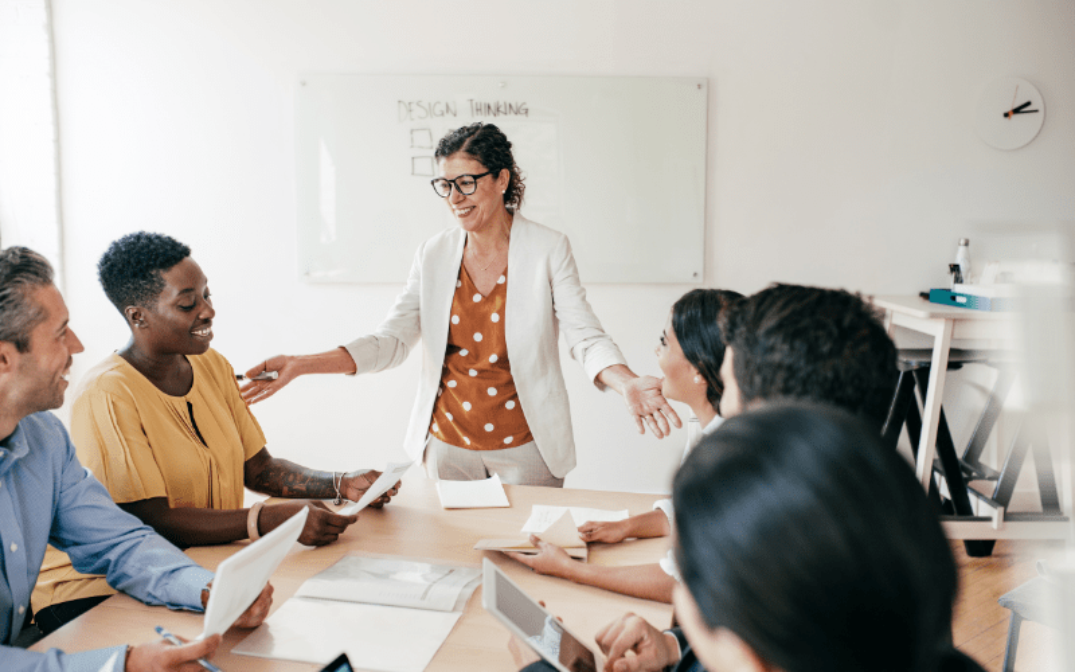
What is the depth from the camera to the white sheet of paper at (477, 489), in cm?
182.3
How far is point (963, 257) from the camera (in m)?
3.365
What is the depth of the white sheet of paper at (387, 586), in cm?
136.7
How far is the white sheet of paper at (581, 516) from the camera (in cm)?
170.7
